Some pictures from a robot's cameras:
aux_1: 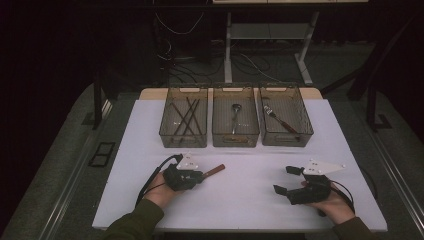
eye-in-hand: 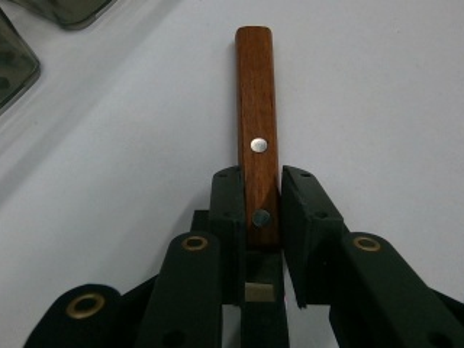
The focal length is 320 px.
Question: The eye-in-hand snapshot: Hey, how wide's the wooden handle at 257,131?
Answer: 1.2 cm

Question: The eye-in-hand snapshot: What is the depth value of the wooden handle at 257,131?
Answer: 9.8 cm

